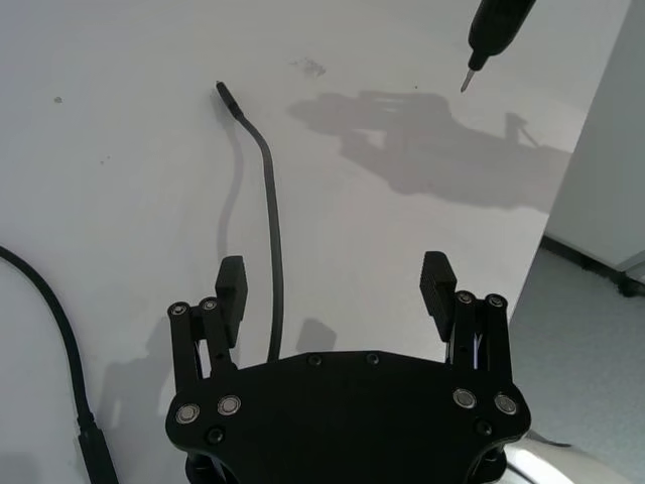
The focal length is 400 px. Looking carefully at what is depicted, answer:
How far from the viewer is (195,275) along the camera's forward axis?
236 millimetres

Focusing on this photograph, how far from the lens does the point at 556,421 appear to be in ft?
2.844

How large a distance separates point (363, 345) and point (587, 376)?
974 millimetres

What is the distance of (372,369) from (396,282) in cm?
13.7

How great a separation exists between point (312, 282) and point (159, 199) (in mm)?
116

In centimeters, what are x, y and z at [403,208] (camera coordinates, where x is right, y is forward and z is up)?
(5.6, 26.9, 2.4)

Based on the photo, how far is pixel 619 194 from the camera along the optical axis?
0.865 meters

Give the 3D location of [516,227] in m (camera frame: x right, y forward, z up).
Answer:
(0.132, 0.268, 0.011)

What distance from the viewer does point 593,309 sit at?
1036mm

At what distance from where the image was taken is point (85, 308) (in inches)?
8.51

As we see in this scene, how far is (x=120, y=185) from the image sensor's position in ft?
0.861

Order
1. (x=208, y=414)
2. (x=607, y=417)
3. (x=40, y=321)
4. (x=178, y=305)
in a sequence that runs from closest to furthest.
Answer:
(x=208, y=414)
(x=178, y=305)
(x=40, y=321)
(x=607, y=417)

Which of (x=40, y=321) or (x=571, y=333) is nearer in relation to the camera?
(x=40, y=321)

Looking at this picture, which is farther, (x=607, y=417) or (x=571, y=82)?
(x=607, y=417)

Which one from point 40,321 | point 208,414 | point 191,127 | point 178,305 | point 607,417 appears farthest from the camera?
point 607,417

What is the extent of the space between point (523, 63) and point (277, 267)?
0.298m

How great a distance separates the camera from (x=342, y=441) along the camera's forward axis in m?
0.094

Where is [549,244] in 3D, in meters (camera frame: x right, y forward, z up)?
(0.653, 1.127, -0.003)

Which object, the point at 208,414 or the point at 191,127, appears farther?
the point at 191,127

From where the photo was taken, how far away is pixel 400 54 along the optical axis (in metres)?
0.346

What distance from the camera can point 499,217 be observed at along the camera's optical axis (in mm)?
271

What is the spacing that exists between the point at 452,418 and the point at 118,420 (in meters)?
0.162
